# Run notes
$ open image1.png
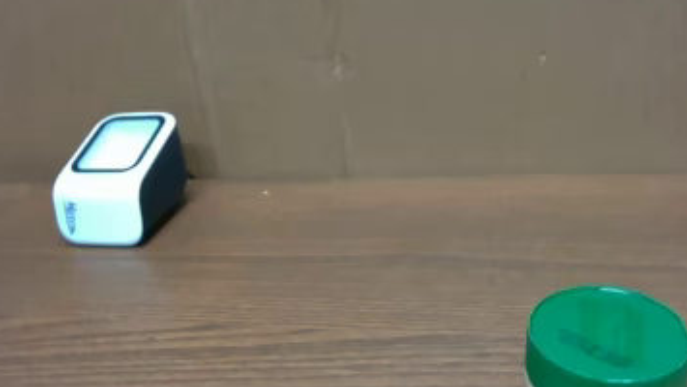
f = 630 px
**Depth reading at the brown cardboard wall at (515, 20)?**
557 mm

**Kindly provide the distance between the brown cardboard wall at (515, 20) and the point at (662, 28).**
123 mm

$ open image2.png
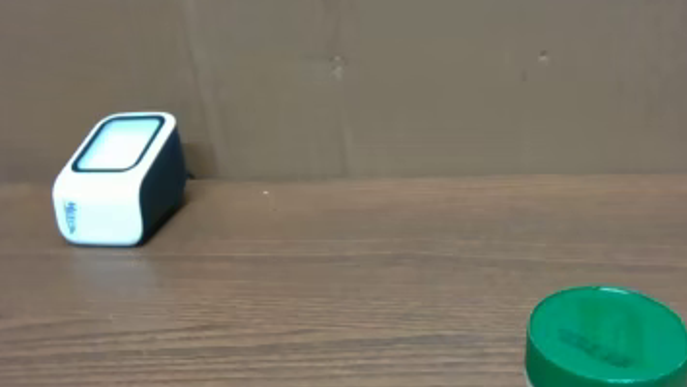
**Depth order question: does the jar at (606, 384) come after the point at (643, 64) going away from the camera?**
No

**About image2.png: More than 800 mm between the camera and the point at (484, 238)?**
No

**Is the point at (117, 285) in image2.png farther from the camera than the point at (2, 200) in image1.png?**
No

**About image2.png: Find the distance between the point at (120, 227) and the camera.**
559 mm

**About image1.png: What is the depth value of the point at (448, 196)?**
590 mm

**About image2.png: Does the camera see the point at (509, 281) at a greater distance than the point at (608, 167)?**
No

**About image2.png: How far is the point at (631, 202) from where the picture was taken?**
535 mm

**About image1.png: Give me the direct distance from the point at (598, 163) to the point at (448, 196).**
147 mm

